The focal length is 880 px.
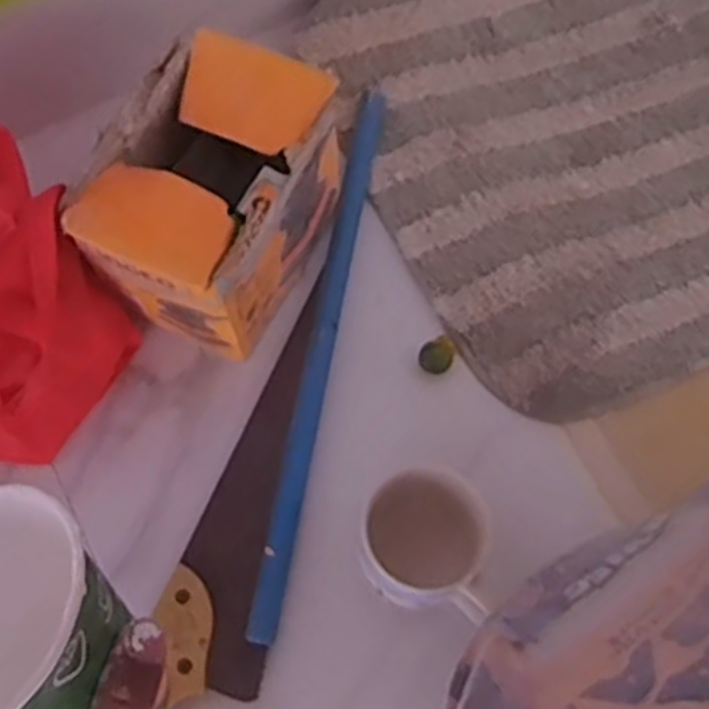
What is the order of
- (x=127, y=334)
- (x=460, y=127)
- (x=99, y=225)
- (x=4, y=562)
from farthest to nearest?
(x=460, y=127) → (x=127, y=334) → (x=99, y=225) → (x=4, y=562)

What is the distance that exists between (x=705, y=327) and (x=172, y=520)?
446mm

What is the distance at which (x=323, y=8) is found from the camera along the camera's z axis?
778mm

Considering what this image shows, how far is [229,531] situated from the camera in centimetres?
63.8

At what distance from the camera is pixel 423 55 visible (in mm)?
805

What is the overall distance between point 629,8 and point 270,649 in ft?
2.224

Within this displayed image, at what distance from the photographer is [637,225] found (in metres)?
0.764

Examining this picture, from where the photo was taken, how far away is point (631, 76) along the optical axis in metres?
0.843

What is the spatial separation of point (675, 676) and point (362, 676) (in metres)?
0.373

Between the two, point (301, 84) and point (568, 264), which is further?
point (568, 264)

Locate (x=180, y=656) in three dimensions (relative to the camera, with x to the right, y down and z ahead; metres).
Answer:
(-0.117, 0.202, 0.586)

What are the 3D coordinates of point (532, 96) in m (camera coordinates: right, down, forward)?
(0.163, -0.237, 0.815)

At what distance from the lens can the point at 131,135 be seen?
0.606 meters

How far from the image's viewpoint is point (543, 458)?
0.671 metres

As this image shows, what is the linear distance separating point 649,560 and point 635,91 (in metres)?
0.588

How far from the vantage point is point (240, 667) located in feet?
1.943

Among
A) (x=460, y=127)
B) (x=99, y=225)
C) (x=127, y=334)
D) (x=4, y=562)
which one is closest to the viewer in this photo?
(x=4, y=562)

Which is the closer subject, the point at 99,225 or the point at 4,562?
the point at 4,562

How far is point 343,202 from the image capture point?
72.9 centimetres

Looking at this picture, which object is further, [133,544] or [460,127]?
[460,127]

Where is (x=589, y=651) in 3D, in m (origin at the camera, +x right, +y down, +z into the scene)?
(0.086, 0.109, 0.327)

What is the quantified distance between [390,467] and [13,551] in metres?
0.370

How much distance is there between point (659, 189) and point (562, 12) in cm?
20.2
